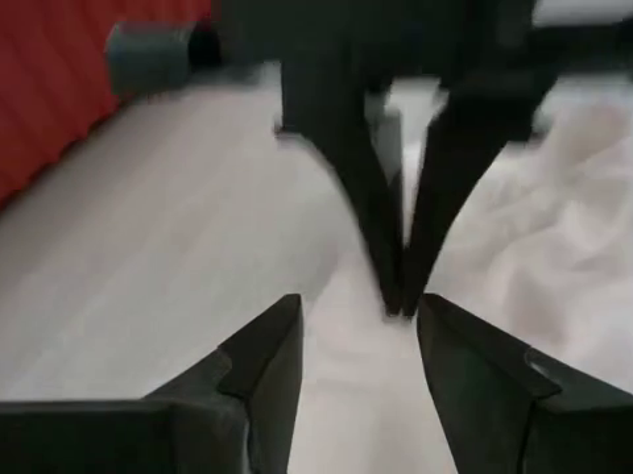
Input: Camera-to-spot at pixel (321,345) range? Use cm. Round it. Don't use digits.
Output: Nineteen centimetres.
Input: How far away from the viewer does the spot at pixel (38,159) sit? Use cm. Round it. Don't use digits.
Output: Thirty-three centimetres.
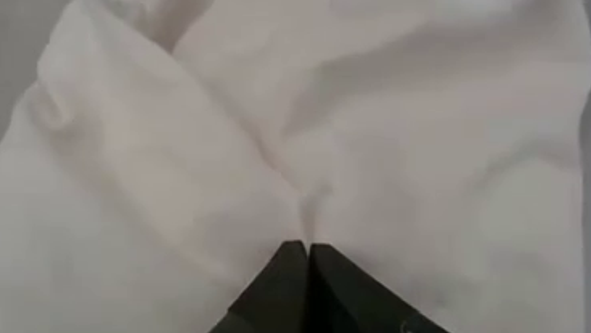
Input: Camera-to-spot at pixel (405,214) range? Use cm. Round it. Don't use digits.
Output: Eleven centimetres.
Input: How far away from the viewer does the spot at pixel (352,179) sit? Use cm. Round it. Don't use digits.
Output: Eleven centimetres.
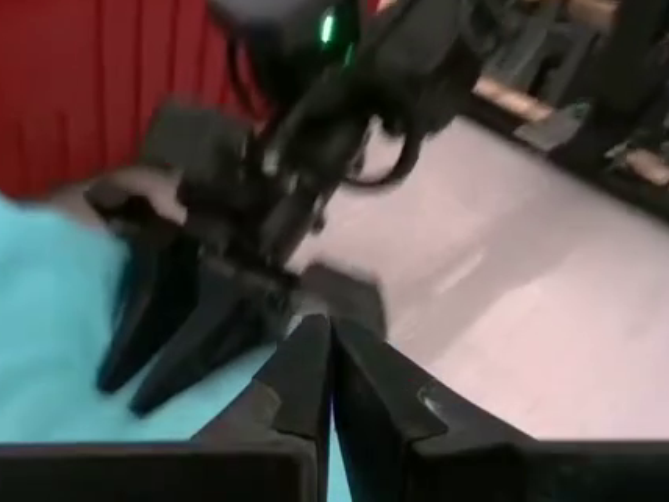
Input: Camera-to-spot at pixel (314,269) range? Use cm. Round it. Don't use digits.
Output: Twenty-five centimetres.
Input: How far away from the viewer does the spot at pixel (186,161) sit? Use cm. Round it. Don't use digits.
Output: Twenty-one centimetres.
